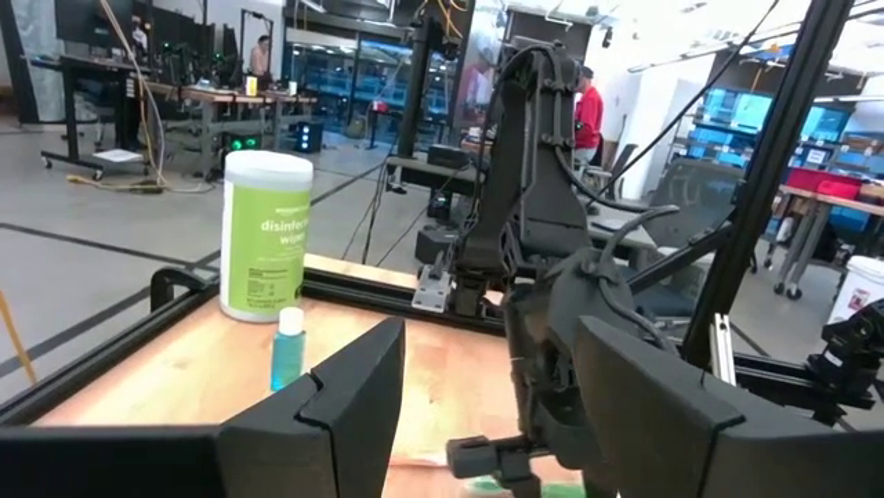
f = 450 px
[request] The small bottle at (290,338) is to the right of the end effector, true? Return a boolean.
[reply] false
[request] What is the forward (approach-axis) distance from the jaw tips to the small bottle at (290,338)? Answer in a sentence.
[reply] Ignoring sideways offset, the small bottle at (290,338) is ahead of the fingertips along the approach axis by 0.30 m.
